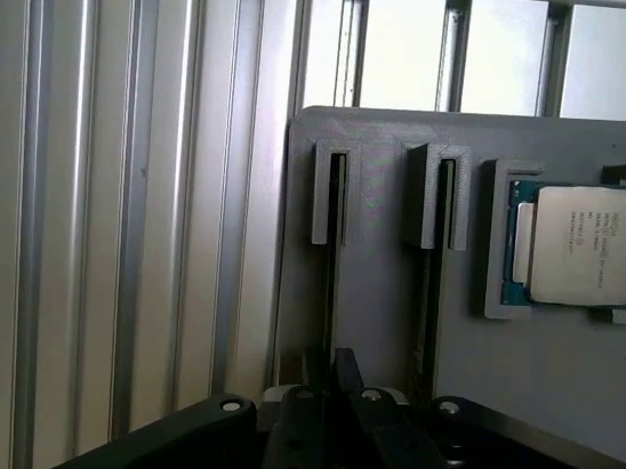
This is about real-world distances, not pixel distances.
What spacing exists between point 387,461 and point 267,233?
11.0 cm

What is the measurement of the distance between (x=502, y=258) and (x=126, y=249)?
0.144m

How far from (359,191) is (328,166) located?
0.019 metres

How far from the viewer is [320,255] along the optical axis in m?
0.175

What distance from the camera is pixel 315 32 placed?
0.569ft

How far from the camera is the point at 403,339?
0.575 feet

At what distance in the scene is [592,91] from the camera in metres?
0.180

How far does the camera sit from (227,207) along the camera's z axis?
0.178m

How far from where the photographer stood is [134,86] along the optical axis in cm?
17.3

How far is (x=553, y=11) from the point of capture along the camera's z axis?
180mm

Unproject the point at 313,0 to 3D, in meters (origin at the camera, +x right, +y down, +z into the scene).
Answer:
(0.000, -0.091, 0.173)

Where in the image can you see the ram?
[330, 281]

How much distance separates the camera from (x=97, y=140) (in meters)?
0.173

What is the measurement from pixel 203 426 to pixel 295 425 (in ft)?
0.063

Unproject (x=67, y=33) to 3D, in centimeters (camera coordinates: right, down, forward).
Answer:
(-9.5, -7.8, 16.9)
